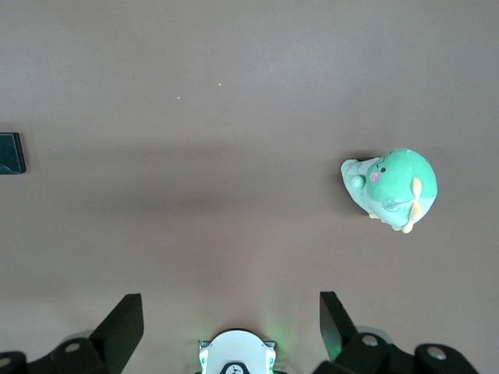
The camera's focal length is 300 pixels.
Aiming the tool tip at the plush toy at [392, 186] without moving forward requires 22.5 centimeters right and 2.9 centimeters up.
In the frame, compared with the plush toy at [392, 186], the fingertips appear lower.
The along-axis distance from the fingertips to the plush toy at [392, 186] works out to 29.0 centimeters.
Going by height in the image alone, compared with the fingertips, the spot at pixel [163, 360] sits lower.
